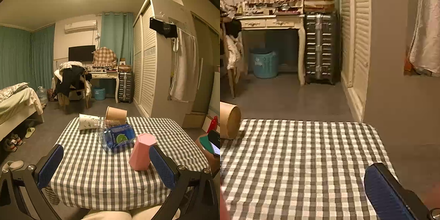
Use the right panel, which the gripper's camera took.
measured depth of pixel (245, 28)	2.138 meters
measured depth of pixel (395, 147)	1.431 meters
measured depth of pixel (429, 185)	1.120 meters
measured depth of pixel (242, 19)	2.110 meters
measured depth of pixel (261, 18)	2.129 meters
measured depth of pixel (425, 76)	1.260 meters
